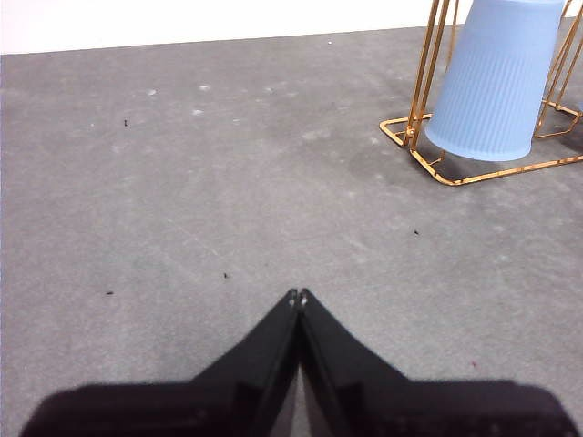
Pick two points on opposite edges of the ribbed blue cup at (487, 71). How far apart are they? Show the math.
Physical size ~ 6.6 cm
Edge pixels: (450, 63), (543, 85)
Apparent size = sqrt((543 - 450)**2 + (85 - 63)**2) = 96 px
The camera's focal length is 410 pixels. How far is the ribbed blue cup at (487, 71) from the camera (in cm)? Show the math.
Distance = focal length * physical size / apparent size = 410 * 6.6 / 96 = 28.2 cm
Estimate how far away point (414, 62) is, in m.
0.610
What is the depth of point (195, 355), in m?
0.229
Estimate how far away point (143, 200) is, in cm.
33.6
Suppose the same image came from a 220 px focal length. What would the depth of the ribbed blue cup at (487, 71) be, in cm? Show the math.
Distance = focal length * physical size / apparent size = 220 * 6.6 / 96 = 15.1 cm
